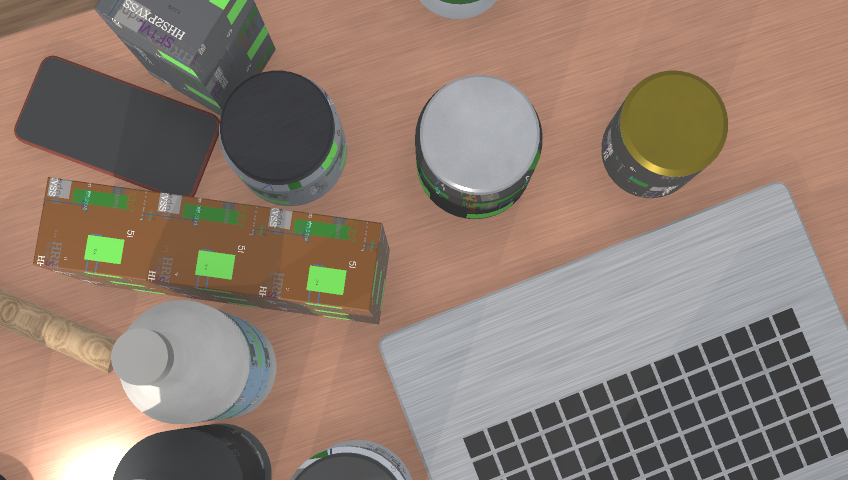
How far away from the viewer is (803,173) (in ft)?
3.34

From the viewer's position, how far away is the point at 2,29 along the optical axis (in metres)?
1.85

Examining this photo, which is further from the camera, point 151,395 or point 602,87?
point 602,87

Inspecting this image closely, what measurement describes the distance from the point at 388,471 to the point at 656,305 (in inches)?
10.37

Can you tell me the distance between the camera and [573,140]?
1.02 metres

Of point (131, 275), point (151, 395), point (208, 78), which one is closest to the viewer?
point (151, 395)

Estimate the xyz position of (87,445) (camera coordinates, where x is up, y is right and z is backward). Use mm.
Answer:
(-153, -251, -998)

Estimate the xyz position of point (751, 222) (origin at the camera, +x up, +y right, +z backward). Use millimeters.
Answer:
(13, 245, -1003)

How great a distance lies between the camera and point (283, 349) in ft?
3.30

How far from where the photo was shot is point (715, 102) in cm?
91.4

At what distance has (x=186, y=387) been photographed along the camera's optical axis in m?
0.78

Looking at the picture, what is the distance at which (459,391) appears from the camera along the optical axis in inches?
38.96

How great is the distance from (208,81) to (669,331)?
1.254ft

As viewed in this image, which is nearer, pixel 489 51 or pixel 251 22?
pixel 251 22

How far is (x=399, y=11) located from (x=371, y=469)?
1.222ft

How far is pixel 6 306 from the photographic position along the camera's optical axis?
98.5cm

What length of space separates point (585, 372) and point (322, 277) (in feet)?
0.80

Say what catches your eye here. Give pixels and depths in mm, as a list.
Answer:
- jar (477, 146): 901 mm
- phone (117, 127): 1017 mm
